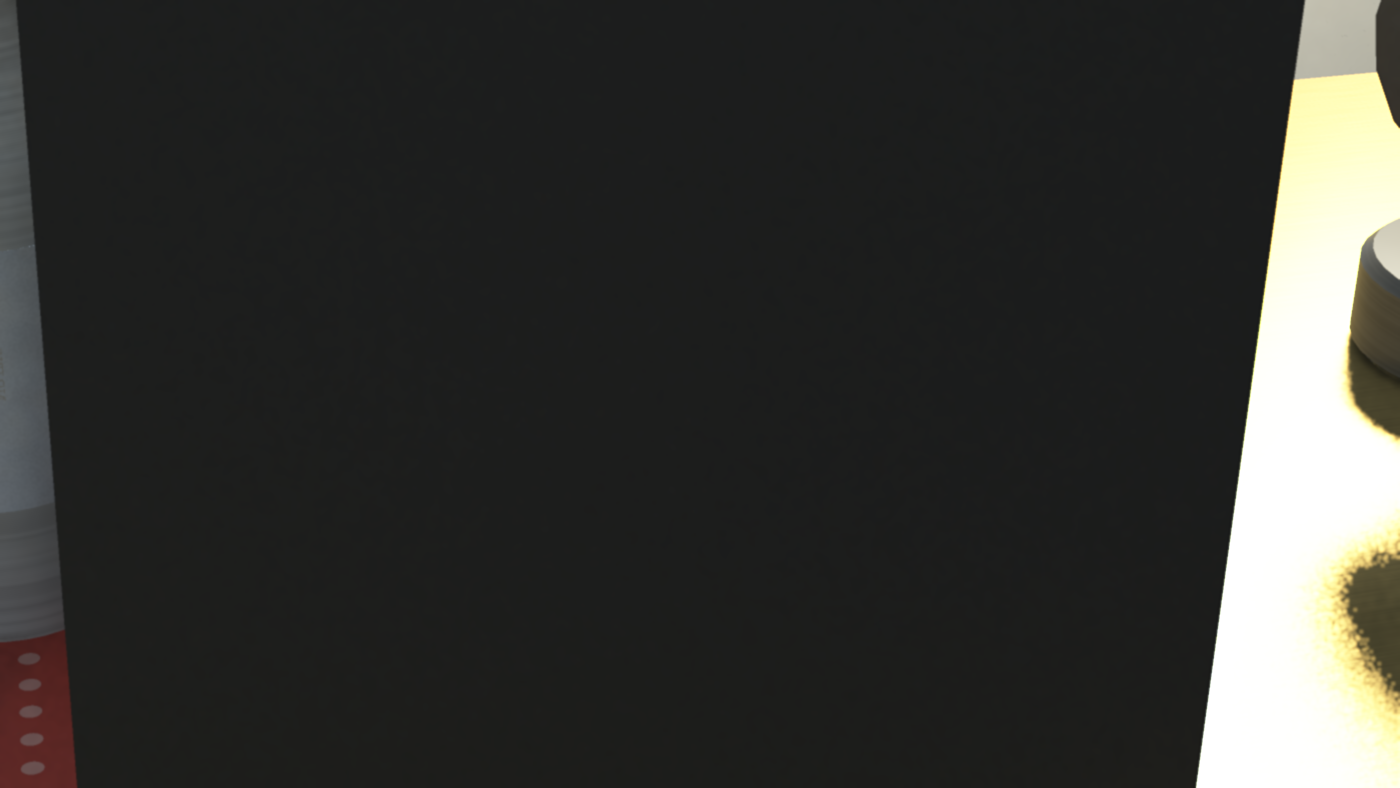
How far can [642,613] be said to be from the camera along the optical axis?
646 mm

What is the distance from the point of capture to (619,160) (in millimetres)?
596

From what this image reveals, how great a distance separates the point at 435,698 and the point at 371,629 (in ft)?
0.079

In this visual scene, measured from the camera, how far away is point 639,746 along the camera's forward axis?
2.174 ft

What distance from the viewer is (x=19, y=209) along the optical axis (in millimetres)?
701

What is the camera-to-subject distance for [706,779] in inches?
26.28

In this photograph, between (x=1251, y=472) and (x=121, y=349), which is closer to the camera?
(x=121, y=349)

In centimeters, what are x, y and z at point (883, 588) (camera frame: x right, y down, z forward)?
(4.3, 4.6, 64.6)

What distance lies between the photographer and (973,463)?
632 millimetres

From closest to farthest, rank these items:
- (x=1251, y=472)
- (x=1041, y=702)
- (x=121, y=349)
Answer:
(x=121, y=349) → (x=1041, y=702) → (x=1251, y=472)

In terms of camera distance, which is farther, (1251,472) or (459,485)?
(1251,472)

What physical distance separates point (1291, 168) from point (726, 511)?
1.787ft

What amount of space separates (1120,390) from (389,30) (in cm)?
18.3

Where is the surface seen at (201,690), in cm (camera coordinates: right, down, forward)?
(-11.8, 7.0, 65.1)

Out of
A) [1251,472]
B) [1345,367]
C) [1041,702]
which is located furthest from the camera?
[1345,367]

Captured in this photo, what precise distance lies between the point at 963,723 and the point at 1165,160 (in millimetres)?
150

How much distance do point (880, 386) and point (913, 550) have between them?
1.72 inches

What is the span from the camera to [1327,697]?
2.473ft

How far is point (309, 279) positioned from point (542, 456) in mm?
67

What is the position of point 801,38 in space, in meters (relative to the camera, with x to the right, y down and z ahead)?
(0.022, -0.076, 0.585)

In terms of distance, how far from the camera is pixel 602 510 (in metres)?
0.634

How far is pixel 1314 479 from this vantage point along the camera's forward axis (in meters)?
0.869
